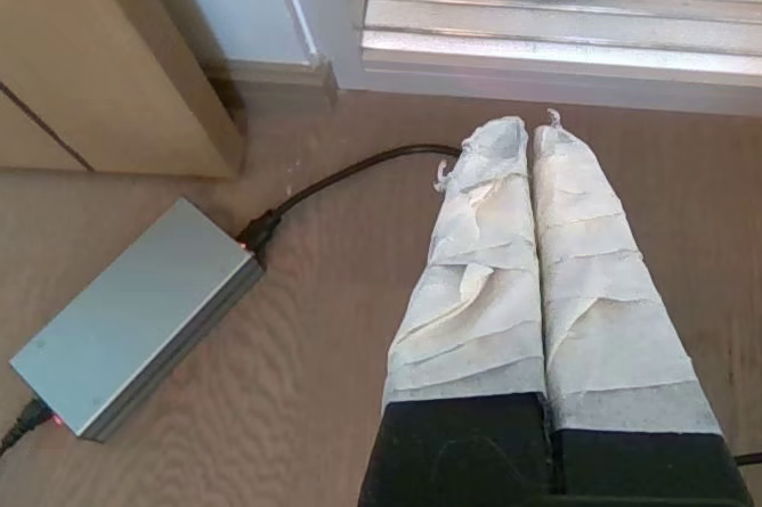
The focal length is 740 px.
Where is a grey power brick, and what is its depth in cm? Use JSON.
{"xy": [134, 320], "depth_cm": 68.4}
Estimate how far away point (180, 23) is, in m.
0.715
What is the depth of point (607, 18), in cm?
79.2
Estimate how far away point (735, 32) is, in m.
0.780
